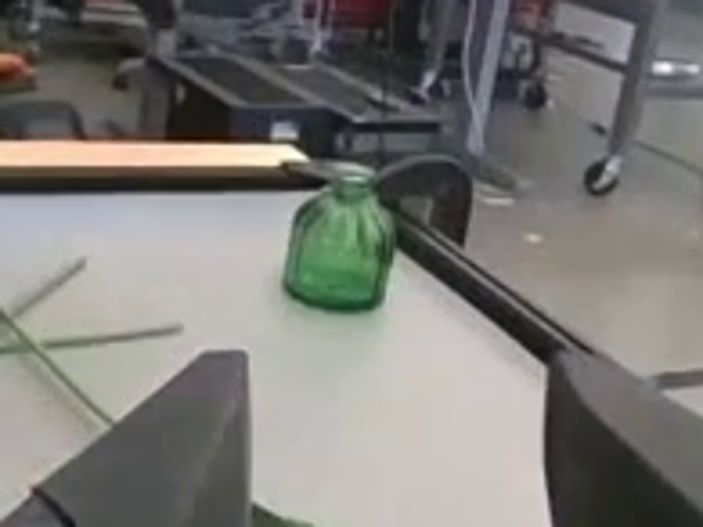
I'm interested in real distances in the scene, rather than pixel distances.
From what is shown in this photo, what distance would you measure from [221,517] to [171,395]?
1.1 centimetres

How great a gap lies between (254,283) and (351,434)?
0.580 feet

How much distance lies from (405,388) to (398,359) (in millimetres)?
34

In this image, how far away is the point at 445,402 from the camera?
622mm

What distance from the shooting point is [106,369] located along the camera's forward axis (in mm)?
588

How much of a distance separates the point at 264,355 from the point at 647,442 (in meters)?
0.55

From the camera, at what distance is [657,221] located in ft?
12.75

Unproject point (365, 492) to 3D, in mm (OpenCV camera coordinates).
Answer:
(5, 101, 528)

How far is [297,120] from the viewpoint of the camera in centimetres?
245.3

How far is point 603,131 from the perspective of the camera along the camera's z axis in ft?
15.38

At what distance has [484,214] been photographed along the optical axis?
3.63 meters

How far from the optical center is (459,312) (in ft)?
2.42

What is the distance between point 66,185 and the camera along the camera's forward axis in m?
0.82

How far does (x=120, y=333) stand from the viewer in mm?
628

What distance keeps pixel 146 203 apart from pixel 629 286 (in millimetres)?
2656

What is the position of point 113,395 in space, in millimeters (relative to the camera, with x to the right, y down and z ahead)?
(-117, 64, 567)

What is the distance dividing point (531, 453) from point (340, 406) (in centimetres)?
9.7

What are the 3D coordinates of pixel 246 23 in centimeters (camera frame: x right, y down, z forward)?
(-36.5, -82.7, 395.3)
